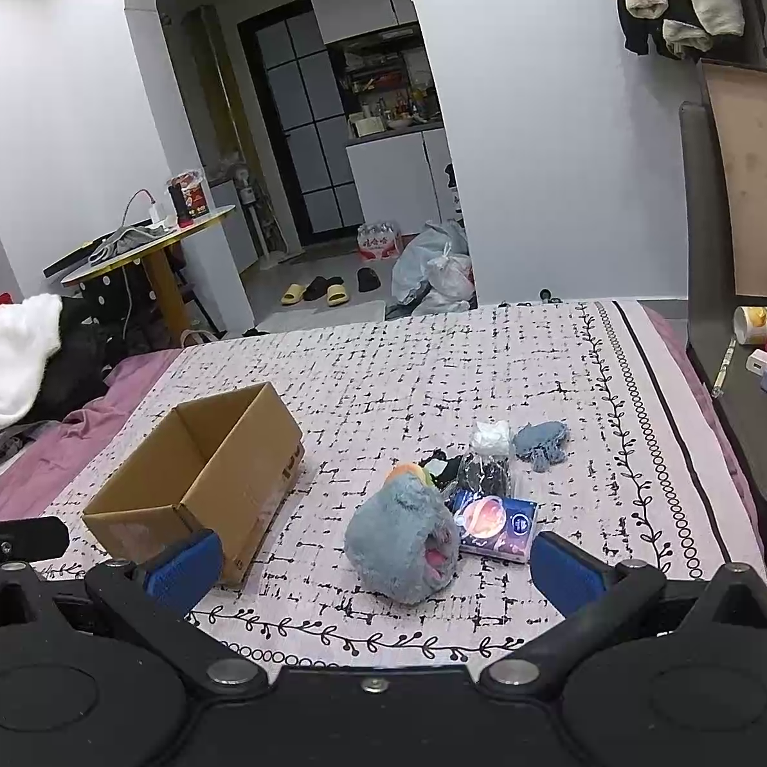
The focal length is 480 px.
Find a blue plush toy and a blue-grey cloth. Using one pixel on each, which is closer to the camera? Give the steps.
Blue plush toy: pixel (402, 541), depth ≈ 34.4 cm
Blue-grey cloth: pixel (542, 443), depth ≈ 47.5 cm
Comparison: 34.4 < 47.5
Closer to the camera: blue plush toy
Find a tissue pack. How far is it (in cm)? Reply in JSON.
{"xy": [496, 522], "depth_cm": 38.6}
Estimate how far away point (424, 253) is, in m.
1.869
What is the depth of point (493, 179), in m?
1.444
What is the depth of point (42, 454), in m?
0.772
